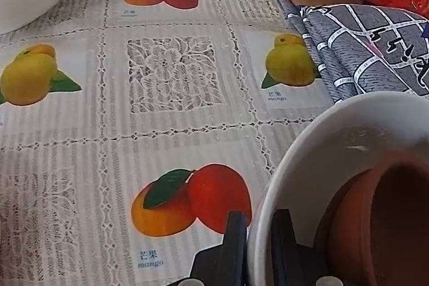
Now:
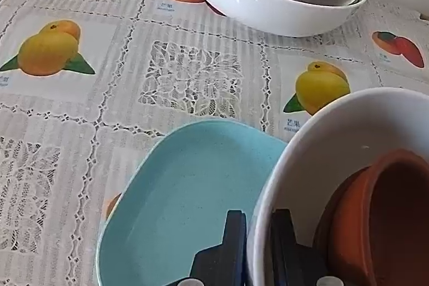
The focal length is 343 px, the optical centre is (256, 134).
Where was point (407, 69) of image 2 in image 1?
[163, 16]
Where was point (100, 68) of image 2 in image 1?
out of view
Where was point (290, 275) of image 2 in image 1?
on the gripper
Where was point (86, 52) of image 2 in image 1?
out of view
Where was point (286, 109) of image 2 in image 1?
out of view
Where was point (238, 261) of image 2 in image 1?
on the gripper
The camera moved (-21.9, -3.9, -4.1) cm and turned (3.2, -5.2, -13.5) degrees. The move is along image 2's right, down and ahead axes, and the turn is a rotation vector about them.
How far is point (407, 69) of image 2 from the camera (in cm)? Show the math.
Match in image 1: (163, 16)
Lens distortion: too large to triangulate
Estimated depth: about 38.2 cm
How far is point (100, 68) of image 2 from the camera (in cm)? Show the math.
Match in image 1: out of view, so can't triangulate
Estimated depth: about 25.4 cm
